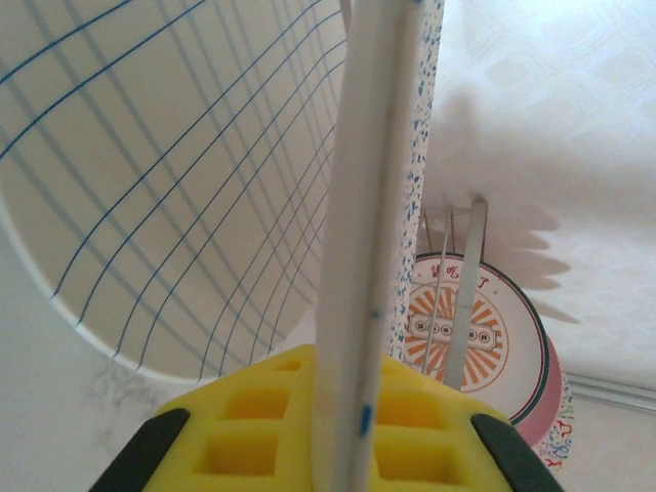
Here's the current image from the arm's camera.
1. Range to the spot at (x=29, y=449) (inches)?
4.9 in.
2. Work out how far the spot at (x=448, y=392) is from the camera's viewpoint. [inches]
2.8 in.
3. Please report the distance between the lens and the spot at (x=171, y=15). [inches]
6.0 in.
